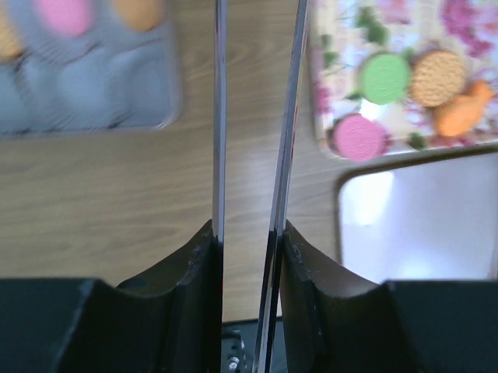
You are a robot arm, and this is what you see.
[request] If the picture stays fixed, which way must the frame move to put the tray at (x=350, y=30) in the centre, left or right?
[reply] right
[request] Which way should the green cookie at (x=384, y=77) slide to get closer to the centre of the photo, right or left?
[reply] left
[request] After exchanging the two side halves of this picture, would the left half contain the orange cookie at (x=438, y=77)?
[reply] yes
